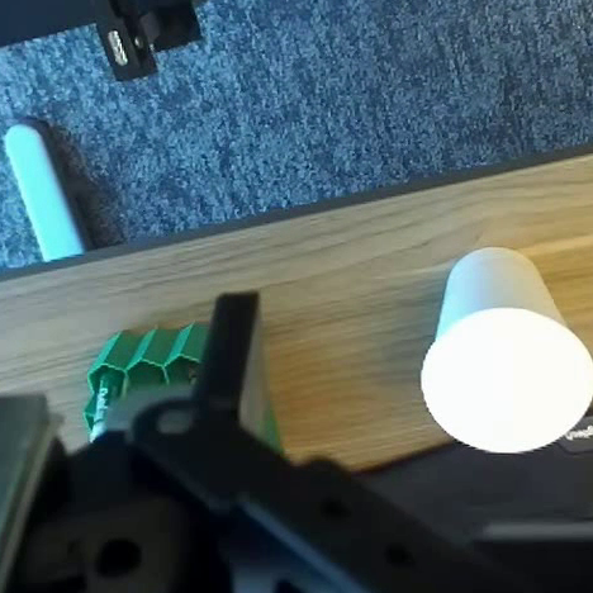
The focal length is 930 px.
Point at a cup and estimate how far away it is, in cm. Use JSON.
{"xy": [506, 373], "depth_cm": 48.6}
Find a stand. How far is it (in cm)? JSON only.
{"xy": [150, 355], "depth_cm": 59.0}
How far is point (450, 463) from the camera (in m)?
0.625
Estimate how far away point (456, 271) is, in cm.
56.6
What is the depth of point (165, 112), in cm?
134.8
